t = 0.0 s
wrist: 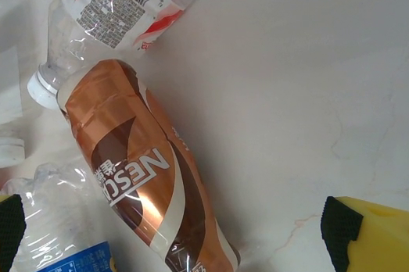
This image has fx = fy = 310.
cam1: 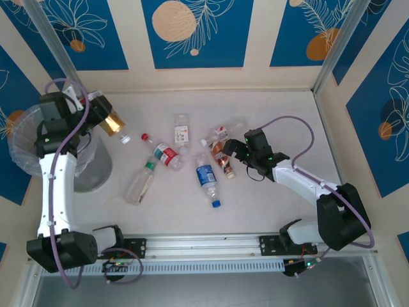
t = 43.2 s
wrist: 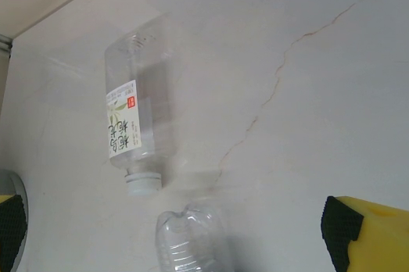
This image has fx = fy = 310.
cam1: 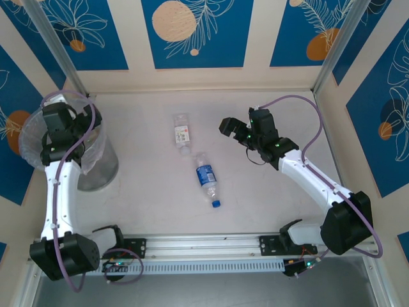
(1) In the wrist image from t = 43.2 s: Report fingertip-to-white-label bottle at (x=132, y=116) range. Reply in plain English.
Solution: The white-label bottle at (x=132, y=116) is located 25.4 cm from the end effector's fingertips.
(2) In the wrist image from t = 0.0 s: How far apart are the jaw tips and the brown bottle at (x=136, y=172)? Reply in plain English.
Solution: From the end effector fingertips to the brown bottle at (x=136, y=172) it is 6.4 cm.
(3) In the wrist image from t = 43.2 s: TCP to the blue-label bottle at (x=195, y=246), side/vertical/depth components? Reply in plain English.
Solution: Expressed in the hand's own frame, the displacement to the blue-label bottle at (x=195, y=246) is 2.0 cm to the right, 16.4 cm down and 11.6 cm forward.
